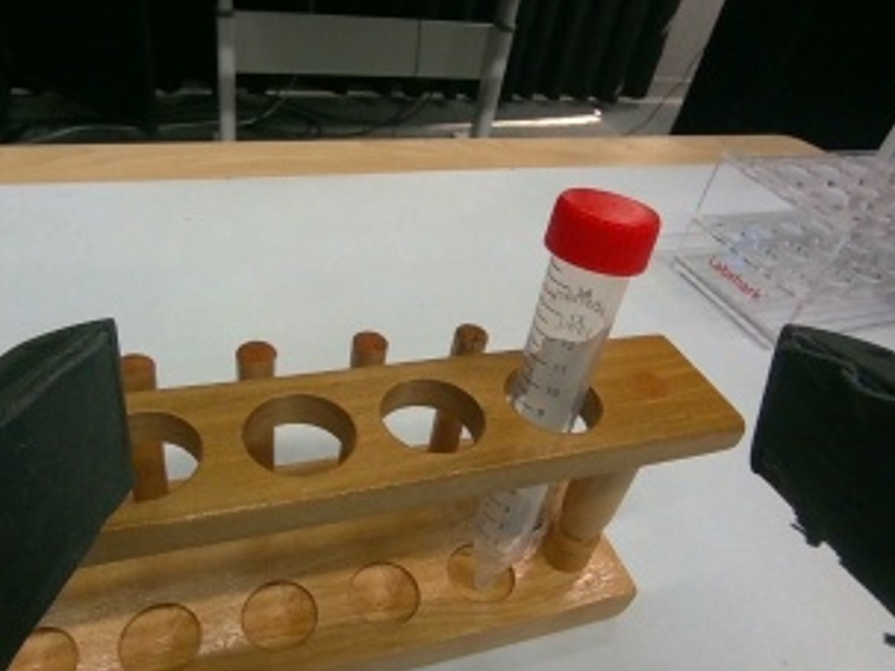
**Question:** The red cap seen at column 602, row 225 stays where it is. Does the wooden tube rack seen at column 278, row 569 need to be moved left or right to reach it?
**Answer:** right

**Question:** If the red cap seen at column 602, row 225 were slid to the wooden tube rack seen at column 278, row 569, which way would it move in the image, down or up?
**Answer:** down

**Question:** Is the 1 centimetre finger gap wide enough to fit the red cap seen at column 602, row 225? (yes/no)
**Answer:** no

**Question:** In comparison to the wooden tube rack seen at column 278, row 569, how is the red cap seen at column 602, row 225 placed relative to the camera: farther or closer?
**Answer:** closer

